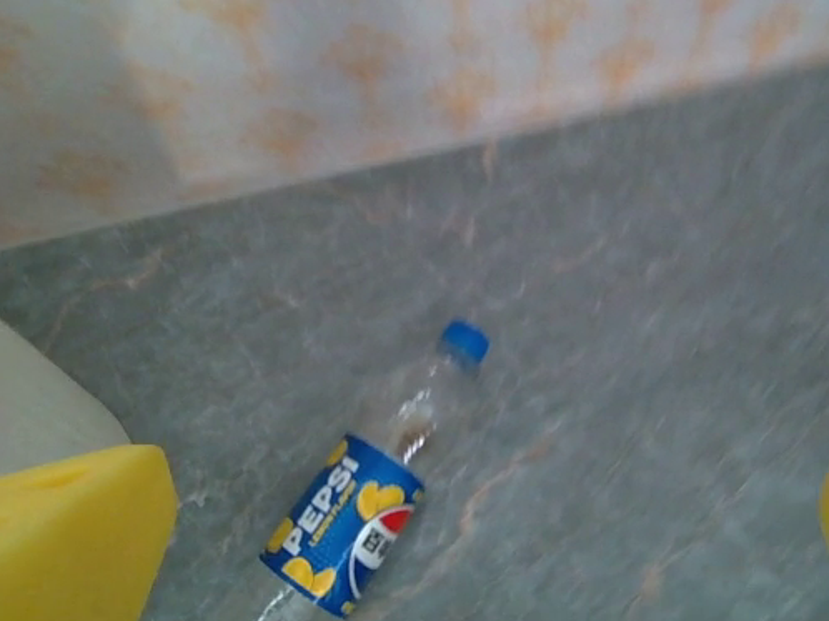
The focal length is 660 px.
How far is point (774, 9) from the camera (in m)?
0.553
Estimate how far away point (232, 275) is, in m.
0.472
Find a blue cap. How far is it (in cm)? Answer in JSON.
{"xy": [465, 340], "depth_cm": 40.7}
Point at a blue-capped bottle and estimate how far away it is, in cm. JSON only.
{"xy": [320, 558], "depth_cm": 32.8}
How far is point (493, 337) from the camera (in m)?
0.456
